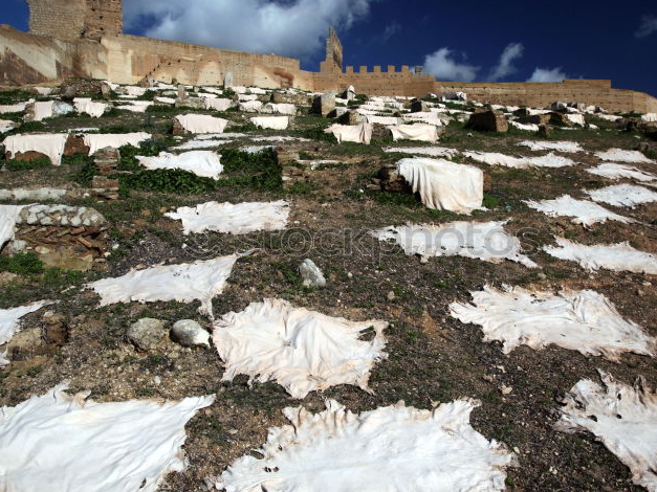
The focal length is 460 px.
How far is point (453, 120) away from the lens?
2029 cm

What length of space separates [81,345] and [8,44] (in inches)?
998

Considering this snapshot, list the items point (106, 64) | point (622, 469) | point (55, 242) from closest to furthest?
point (622, 469) < point (55, 242) < point (106, 64)

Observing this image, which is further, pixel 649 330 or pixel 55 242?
pixel 55 242

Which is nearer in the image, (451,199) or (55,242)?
(55,242)

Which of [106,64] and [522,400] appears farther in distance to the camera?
[106,64]

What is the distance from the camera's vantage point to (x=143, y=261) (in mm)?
6789

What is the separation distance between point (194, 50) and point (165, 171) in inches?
1032

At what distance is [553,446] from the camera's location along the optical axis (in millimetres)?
3756

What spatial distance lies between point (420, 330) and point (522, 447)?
5.83 ft

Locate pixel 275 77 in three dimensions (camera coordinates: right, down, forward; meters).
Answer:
(-3.88, -12.70, 34.95)

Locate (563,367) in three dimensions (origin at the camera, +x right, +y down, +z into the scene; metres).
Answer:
(2.51, 1.30, 4.72)

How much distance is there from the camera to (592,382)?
4.48m

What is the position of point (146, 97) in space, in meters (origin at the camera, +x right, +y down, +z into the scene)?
(-8.70, -7.18, 22.87)

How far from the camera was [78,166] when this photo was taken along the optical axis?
11.0m

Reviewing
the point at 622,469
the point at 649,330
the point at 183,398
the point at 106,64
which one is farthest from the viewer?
the point at 106,64

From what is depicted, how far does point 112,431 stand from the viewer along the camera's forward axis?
12.6 feet

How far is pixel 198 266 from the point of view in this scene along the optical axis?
249 inches

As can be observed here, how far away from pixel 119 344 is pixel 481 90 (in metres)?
35.0

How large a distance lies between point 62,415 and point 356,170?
25.1 ft

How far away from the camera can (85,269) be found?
6623 millimetres

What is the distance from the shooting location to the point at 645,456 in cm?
359

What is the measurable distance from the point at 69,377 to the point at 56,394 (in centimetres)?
28
